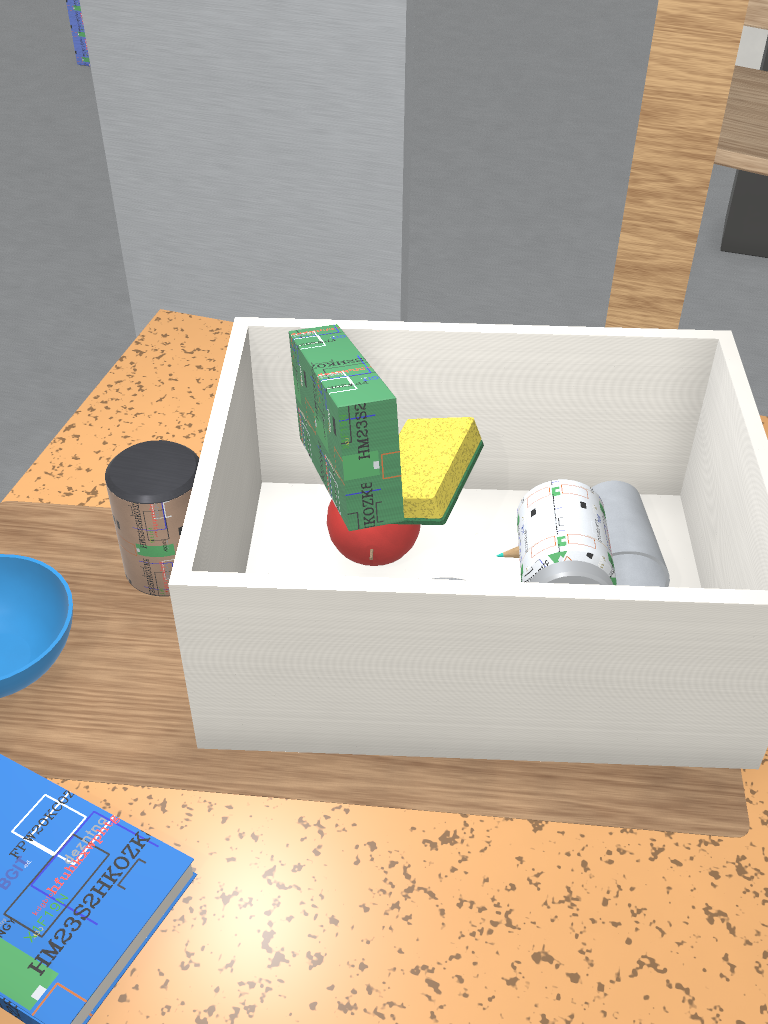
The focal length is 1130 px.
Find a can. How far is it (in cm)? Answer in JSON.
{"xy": [150, 508], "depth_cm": 84.8}
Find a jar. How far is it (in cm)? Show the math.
Pixel: (564, 535)
Opposite edges: (518, 537), (607, 530)
Apparent size = √((607 - 518)² + (537 - 530)²) = 89 px
Actual size ≈ 6.2 cm
Distance = focal length × actual size / apparent size = 1130 × 6.2 / 89 = 78.7 cm
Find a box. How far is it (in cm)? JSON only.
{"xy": [348, 426], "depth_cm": 75.5}
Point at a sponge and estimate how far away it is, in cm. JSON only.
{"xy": [436, 466], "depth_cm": 85.5}
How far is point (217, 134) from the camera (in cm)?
193.7
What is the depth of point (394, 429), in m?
0.77
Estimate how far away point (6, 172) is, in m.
2.98
